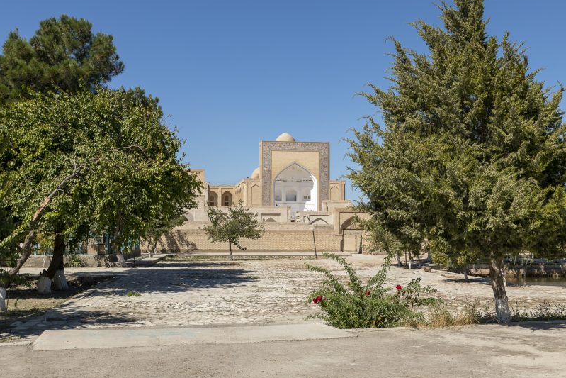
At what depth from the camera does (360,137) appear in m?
10.5

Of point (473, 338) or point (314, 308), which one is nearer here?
point (473, 338)

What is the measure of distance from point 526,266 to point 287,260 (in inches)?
565

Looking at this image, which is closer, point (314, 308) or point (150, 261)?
point (314, 308)

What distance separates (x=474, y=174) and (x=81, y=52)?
23.2m

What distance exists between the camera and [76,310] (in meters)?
12.5

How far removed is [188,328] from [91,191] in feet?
22.5

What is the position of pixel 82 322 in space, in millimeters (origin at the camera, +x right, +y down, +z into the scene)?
(-3683, 2447, 10727)

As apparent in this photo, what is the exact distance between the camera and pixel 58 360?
22.0 feet

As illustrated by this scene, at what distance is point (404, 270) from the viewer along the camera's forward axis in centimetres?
2899

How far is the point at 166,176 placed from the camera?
1833cm

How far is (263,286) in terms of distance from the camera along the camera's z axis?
18.4m

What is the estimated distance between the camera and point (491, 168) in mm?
8899

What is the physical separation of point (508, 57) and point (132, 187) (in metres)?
10.0

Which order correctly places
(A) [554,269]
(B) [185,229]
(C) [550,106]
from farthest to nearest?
1. (B) [185,229]
2. (A) [554,269]
3. (C) [550,106]

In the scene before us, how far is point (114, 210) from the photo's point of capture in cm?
1561

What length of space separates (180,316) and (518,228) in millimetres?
6715

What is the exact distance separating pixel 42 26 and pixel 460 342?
25.3m

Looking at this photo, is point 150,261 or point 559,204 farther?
point 150,261

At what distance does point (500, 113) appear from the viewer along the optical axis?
9.44m

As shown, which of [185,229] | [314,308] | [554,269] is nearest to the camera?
[314,308]

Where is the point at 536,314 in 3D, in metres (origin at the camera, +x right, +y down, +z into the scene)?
(4.84, 2.39, 11.17)

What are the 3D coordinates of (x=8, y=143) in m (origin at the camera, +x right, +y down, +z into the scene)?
(-4.91, -0.81, 10.41)
